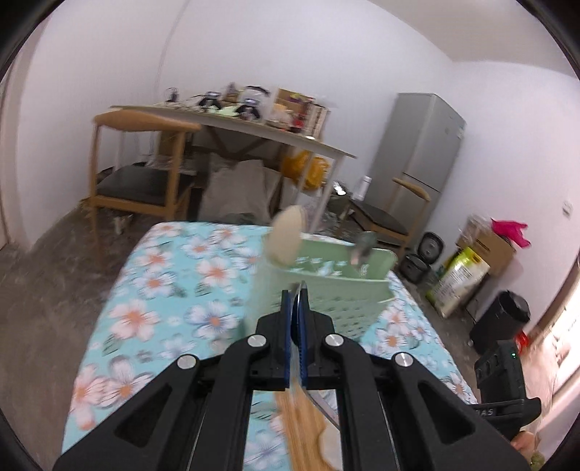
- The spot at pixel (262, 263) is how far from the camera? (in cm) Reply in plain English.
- Looks like 20 centimeters.
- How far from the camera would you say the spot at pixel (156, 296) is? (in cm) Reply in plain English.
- The camera is 26 centimeters from the spot at pixel (156, 296).
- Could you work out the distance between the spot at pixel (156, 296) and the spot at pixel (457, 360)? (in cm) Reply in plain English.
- Roughly 155 centimeters.
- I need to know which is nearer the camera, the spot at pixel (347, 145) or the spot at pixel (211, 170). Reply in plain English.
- The closer one is the spot at pixel (211, 170).
